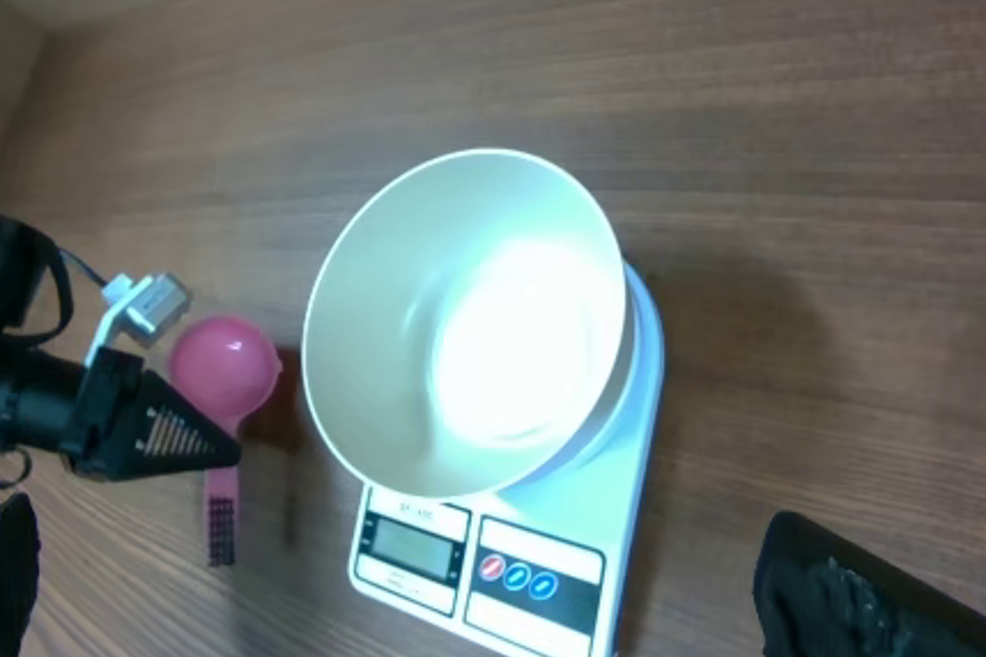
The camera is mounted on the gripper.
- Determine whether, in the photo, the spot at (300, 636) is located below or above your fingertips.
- below
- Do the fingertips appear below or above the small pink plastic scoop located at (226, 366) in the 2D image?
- below
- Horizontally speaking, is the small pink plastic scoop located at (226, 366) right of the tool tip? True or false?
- false
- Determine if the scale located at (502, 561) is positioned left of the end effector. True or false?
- false
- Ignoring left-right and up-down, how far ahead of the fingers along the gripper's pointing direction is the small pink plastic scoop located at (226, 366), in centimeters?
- 33.9cm
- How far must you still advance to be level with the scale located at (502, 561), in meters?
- 0.208m
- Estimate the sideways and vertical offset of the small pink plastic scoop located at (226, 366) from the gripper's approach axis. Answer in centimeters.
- 11.4cm left; 18.3cm down
